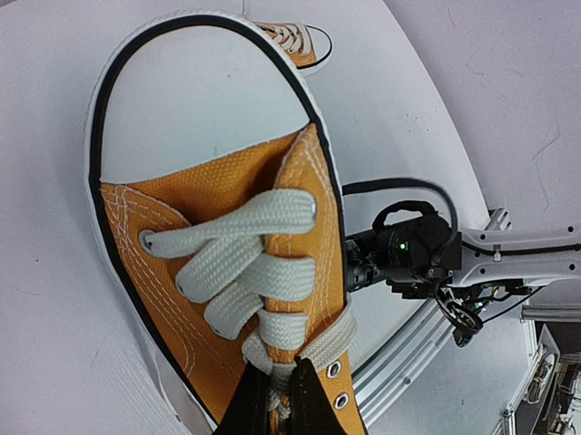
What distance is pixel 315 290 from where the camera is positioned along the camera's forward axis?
82mm

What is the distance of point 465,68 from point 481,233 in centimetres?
46.4

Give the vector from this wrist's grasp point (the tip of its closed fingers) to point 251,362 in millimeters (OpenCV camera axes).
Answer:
(-9, -8, -11)

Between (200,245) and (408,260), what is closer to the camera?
(200,245)

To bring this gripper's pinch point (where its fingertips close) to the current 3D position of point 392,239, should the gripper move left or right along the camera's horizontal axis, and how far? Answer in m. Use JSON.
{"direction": "right", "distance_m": 0.093}

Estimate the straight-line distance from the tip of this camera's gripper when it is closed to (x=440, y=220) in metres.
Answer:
0.198

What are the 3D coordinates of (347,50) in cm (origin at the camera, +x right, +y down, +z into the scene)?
(11.3, -28.3, 48.3)

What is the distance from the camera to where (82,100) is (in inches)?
11.56

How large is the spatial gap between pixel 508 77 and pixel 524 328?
25.85 inches

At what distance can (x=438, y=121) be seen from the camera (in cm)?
57.0

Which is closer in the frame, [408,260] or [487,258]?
[408,260]

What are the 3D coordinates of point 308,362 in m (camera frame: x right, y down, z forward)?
(0.008, 0.044, 0.084)

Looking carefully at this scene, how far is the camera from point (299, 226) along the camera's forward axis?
0.074m

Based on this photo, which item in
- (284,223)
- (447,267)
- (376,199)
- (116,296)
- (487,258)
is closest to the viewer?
(284,223)

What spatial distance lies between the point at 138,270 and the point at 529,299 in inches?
36.08

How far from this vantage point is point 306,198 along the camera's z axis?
75 mm

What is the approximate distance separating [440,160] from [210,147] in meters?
0.584

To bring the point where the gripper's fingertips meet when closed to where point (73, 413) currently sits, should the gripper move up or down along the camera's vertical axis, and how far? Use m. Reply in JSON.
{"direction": "down", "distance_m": 0.171}

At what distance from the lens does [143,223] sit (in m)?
0.075

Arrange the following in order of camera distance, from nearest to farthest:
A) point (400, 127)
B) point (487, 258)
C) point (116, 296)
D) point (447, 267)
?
point (447, 267) < point (487, 258) < point (116, 296) < point (400, 127)

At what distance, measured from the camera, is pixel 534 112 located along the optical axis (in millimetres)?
454

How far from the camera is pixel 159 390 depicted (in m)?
0.286

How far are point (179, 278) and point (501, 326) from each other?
2.567ft

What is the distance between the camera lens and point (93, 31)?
305 mm

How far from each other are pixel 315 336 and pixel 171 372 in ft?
0.929

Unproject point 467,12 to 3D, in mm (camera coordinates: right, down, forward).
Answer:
(380, -412, 466)
